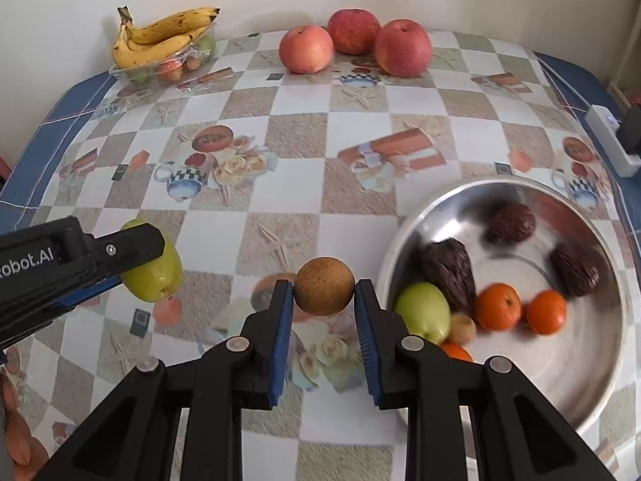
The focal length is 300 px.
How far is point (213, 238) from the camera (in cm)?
24.8
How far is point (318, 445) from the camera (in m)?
0.155
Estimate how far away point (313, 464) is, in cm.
14.6
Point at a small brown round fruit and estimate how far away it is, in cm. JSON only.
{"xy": [325, 280], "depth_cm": 11.5}
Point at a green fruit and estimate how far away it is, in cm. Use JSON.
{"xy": [153, 280], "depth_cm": 12.4}
